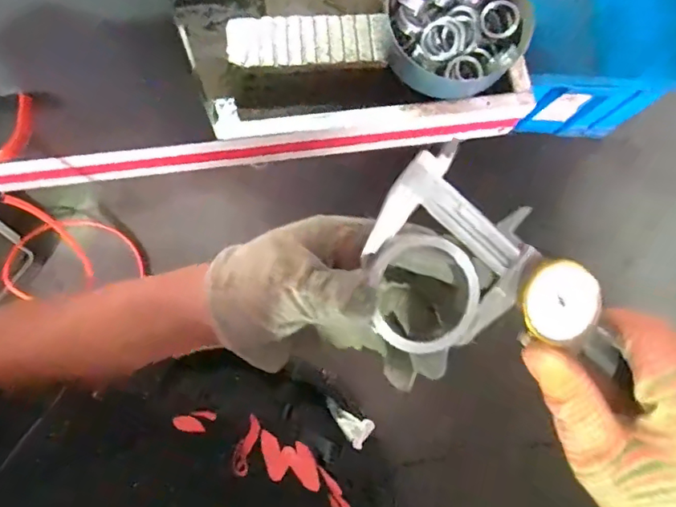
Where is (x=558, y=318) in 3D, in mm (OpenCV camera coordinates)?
(100, 29, 252)

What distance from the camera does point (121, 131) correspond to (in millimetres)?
614

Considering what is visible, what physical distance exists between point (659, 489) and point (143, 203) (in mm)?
1388

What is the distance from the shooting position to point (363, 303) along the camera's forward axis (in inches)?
8.63

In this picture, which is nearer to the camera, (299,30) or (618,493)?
(618,493)

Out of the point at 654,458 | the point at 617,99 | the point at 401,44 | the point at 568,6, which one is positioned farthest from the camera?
the point at 568,6

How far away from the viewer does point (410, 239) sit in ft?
0.779

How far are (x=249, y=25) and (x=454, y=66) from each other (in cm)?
30.9

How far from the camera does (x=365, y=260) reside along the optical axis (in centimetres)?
23.8

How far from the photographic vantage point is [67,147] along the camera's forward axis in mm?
599

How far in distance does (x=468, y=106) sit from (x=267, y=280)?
58.8cm

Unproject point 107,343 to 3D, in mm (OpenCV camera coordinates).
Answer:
(-138, 54, 317)

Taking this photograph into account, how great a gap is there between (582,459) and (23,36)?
1.800ft

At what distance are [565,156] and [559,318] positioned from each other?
62.51 inches

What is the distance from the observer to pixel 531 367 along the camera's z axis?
0.845 ft

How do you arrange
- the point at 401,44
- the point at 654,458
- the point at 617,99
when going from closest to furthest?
the point at 654,458 < the point at 401,44 < the point at 617,99

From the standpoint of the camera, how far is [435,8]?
29.50 inches

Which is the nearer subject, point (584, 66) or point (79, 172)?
point (79, 172)

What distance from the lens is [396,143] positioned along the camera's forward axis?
816mm

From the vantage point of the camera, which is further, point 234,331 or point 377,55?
point 377,55

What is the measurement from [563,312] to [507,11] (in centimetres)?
61.3

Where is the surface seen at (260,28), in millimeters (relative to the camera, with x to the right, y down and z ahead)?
(-117, -338, 766)

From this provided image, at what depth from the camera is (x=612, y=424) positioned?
0.252 m
